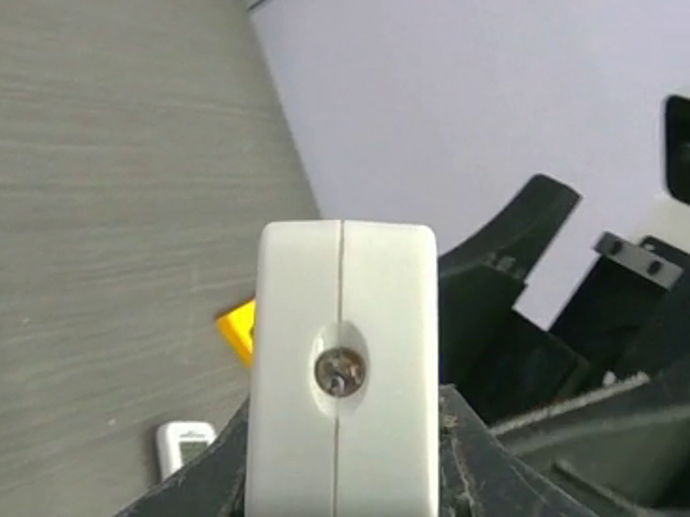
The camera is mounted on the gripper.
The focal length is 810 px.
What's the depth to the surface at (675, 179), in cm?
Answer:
I'd say 29.0cm.
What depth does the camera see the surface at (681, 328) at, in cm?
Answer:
Roughly 25.3cm.
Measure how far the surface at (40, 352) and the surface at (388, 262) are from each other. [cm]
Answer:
The distance is about 50.8cm.
